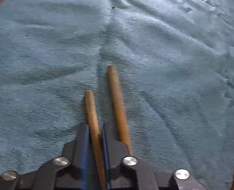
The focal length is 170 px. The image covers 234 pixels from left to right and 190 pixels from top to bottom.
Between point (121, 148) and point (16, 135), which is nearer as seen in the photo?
point (121, 148)

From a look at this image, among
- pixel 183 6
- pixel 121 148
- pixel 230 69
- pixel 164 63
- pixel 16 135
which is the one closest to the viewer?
pixel 121 148

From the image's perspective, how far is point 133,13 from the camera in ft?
0.616

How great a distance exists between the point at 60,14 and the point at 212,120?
201mm

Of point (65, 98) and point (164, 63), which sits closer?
point (65, 98)

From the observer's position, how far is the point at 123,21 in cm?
17.8

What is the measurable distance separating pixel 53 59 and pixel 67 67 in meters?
0.016

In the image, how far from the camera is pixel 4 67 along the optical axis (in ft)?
0.415

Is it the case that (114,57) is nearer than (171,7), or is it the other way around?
(114,57)

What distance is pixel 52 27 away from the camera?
0.506 ft

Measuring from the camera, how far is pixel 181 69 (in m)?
0.172

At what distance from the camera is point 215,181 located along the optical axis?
0.135 m

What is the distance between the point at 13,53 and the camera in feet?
0.438

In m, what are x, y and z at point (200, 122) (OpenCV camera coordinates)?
(0.085, 0.029, 0.155)

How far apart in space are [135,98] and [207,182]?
11.5cm

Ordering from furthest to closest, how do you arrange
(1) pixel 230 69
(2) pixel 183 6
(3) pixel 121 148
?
(2) pixel 183 6 → (1) pixel 230 69 → (3) pixel 121 148

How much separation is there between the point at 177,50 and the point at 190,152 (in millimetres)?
111

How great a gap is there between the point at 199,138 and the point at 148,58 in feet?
0.312

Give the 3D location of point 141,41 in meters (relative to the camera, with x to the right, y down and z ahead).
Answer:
(0.027, -0.057, 0.173)

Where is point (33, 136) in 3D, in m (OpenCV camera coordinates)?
(-0.063, 0.033, 0.115)

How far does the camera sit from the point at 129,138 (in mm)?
129

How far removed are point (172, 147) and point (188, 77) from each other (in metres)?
0.077

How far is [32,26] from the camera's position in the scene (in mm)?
149
